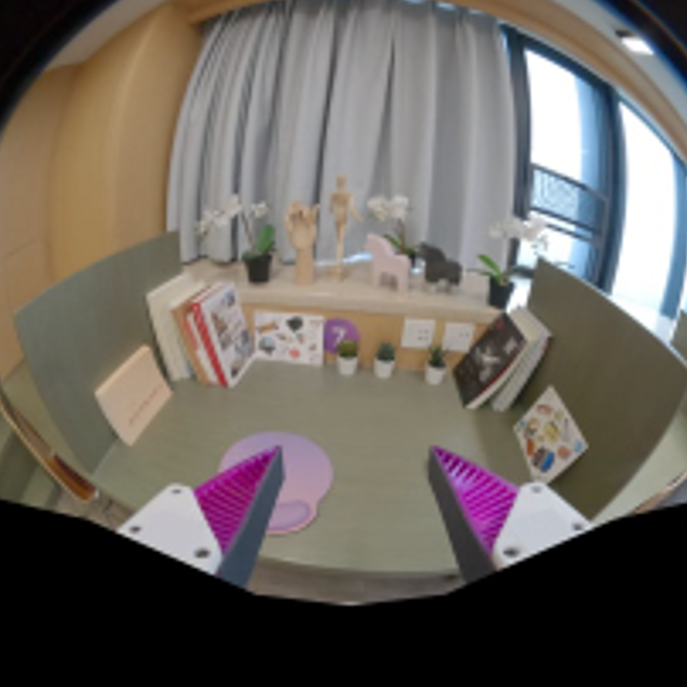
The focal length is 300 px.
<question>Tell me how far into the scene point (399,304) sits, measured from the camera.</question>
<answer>~31.3 inches</answer>
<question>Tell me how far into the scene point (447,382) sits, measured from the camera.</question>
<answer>~32.8 inches</answer>
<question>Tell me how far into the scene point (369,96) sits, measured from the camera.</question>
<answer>~32.8 inches</answer>
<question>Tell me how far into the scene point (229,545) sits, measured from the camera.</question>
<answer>~2.8 inches</answer>
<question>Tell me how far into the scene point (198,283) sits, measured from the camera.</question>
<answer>~31.4 inches</answer>
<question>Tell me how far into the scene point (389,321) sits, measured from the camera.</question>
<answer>~32.3 inches</answer>
